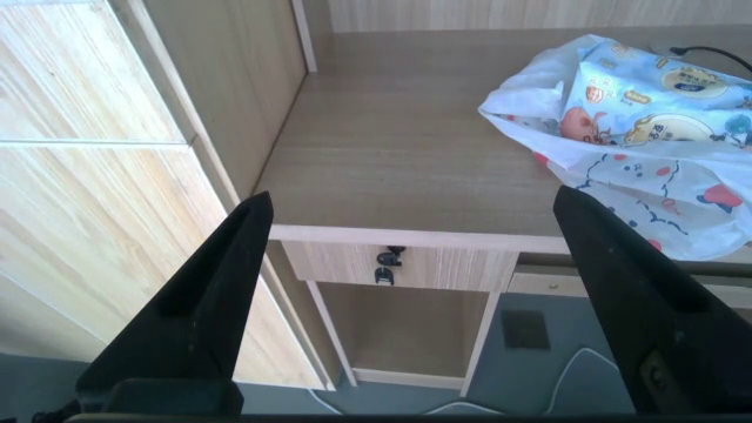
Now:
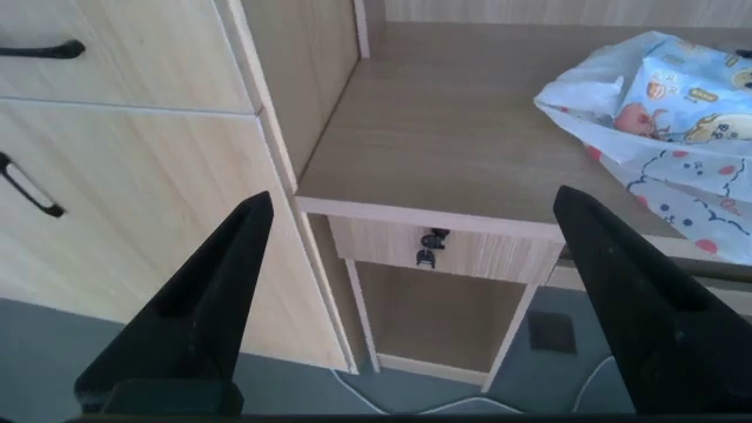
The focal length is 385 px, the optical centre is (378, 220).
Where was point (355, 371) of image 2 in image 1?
[331, 388]
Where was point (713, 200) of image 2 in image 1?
[654, 200]
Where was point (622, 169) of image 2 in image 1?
[568, 174]
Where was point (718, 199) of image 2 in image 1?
[659, 199]
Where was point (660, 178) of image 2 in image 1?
[604, 181]
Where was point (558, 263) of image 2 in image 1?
[517, 270]
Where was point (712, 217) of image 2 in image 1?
[653, 219]
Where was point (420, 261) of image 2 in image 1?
[378, 279]
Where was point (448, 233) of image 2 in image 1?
[403, 249]
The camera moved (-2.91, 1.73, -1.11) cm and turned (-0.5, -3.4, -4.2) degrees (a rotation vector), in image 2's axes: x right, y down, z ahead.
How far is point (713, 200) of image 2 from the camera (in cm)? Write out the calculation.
In image 1: (654, 200)
Lens distortion: small
Corrected for the turn = (654, 200) rotated by (0.5, 3.4, 4.2) degrees = (691, 218)
Shift in x = 691 - 713 = -22 px
Pixels from centre = 691 - 378 = 313 px
Depth = (focal length * move right - pixels from centre * move ahead) / shift = (385 * (-2.91) - 313 * (-1.11)) / (-22) = (-1120.35 - (-347.43)) / (-22) = -772.92 / (-22) = 35.1 cm
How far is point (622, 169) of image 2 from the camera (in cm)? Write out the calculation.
In image 1: (568, 174)
Lens distortion: small
Corrected for the turn = (568, 174) rotated by (0.5, 3.4, 4.2) degrees = (601, 184)
Shift in x = 601 - 622 = -21 px
Pixels from centre = 601 - 378 = 223 px
Depth = (focal length * move right - pixels from centre * move ahead) / shift = (385 * (-2.91) - 223 * (-1.11)) / (-21) = (-1120.35 - (-247.53)) / (-21) = -872.82 / (-21) = 41.6 cm
